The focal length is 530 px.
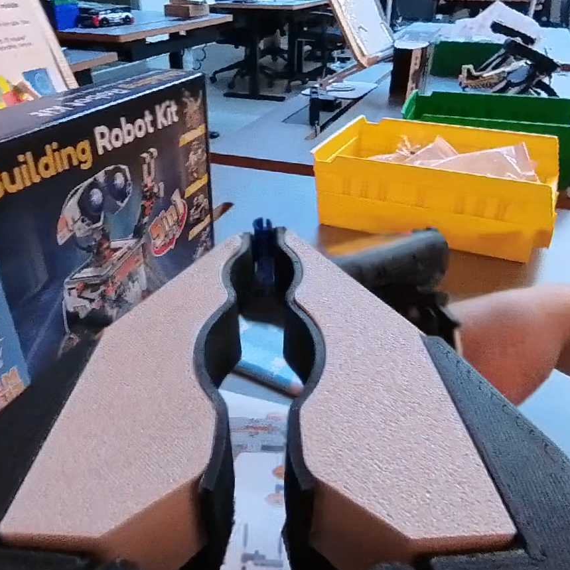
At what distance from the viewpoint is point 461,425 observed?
8.0 centimetres

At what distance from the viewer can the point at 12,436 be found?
3.02 inches

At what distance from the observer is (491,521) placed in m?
0.066

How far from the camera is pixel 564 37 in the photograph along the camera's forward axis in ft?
7.962

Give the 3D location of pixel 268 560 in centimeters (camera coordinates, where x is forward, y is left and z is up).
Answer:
(31.2, 1.0, -16.1)

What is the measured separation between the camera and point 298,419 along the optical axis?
0.080 metres

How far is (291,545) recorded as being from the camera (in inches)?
12.49

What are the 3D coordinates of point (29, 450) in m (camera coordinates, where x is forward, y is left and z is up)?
(0.074, 0.036, -0.023)

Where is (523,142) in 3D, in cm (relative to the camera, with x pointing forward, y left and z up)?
(74.6, -32.6, 19.5)

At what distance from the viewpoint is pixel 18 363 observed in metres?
0.330

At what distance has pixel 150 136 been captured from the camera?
41.0cm

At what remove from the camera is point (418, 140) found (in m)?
0.799
